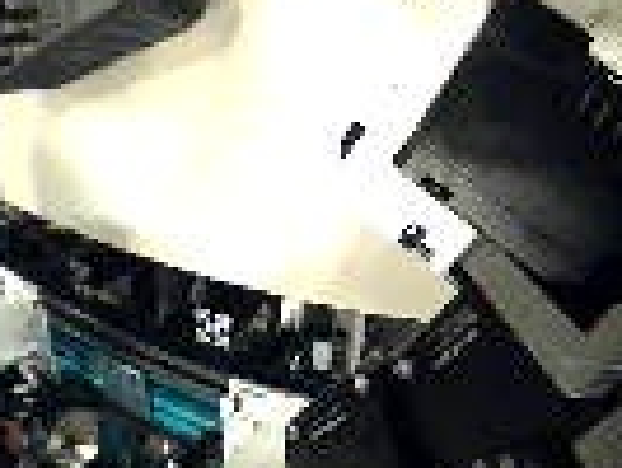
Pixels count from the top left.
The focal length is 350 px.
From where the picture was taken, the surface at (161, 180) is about 410 millimetres away.
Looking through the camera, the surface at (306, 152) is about 347 millimetres away.
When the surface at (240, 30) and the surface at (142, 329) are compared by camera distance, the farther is the surface at (142, 329).
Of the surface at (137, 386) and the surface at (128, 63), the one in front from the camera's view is the surface at (128, 63).
